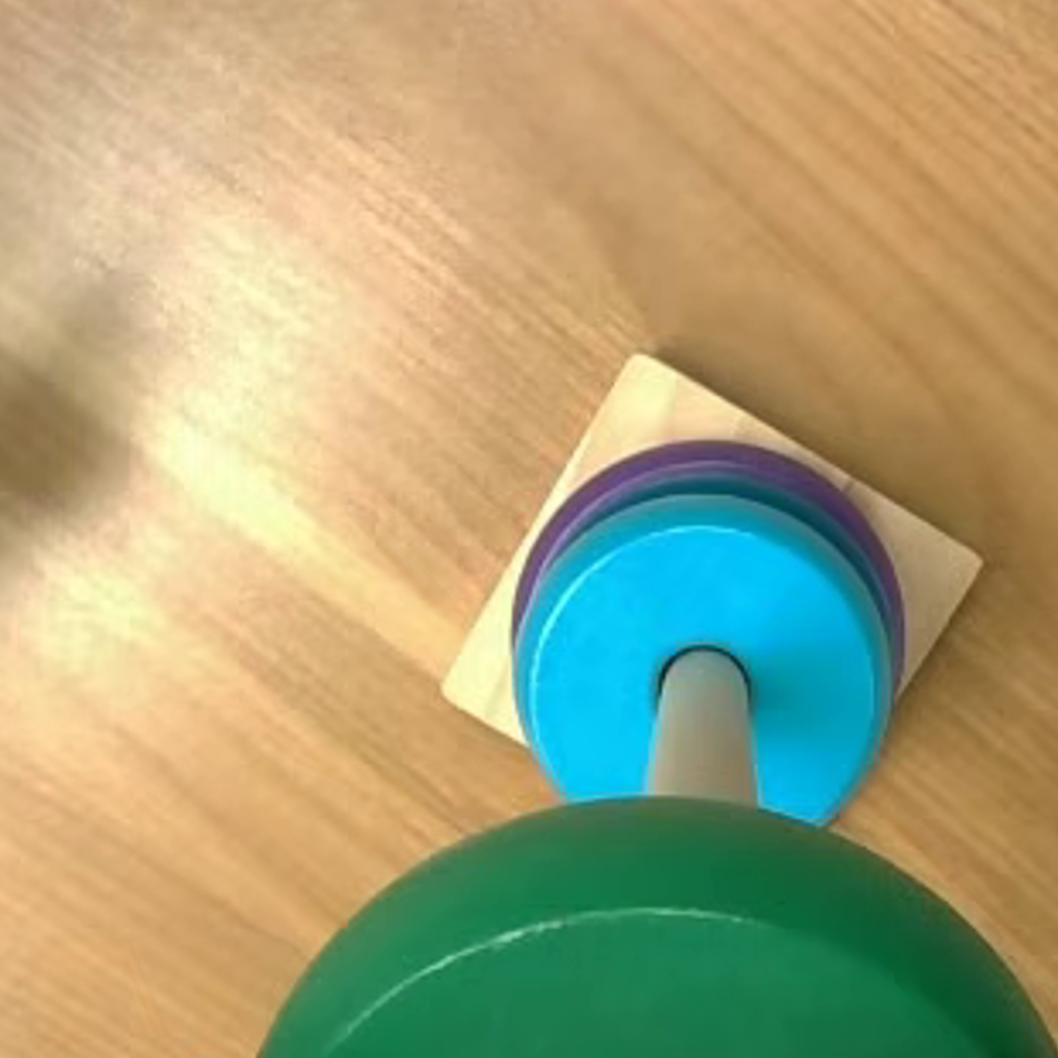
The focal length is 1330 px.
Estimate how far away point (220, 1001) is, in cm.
31.9
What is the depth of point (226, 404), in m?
0.290
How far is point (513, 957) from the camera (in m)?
0.077
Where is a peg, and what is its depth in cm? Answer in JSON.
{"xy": [701, 732], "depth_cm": 17.9}
